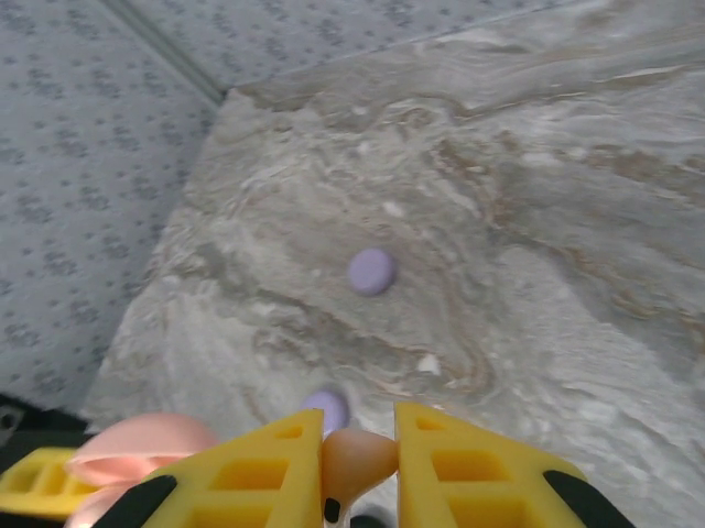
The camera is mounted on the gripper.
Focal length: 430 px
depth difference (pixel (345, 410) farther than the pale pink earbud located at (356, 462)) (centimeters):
31.5
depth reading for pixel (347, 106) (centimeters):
59.3
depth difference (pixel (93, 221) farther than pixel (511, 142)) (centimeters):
25.3
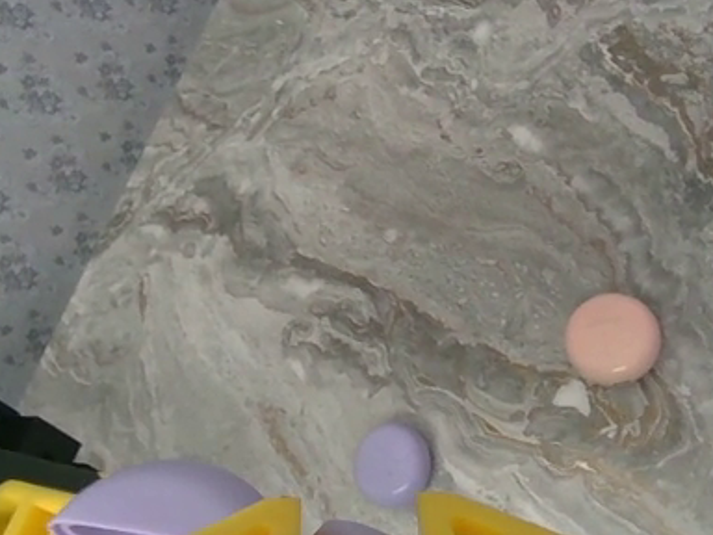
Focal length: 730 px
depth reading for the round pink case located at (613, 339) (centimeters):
37.8
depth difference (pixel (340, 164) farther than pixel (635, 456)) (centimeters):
20.9
